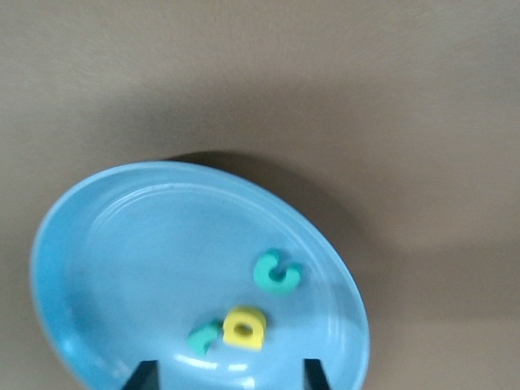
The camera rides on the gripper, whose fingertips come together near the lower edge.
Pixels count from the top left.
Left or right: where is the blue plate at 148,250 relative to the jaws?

left

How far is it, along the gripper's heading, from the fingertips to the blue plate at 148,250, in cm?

5.8 centimeters more.

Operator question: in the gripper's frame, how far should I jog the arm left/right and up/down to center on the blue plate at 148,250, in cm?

Go 5.2 centimeters to the left and 4.9 centimeters up.

